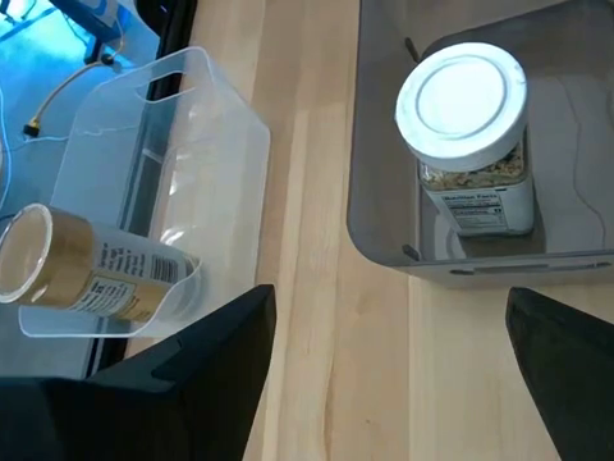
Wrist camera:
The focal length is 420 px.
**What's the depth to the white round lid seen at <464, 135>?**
136 mm

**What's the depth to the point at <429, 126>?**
143 mm

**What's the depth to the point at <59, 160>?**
2572 mm

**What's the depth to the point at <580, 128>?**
217 mm

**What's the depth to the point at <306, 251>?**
287 mm

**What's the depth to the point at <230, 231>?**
329 mm

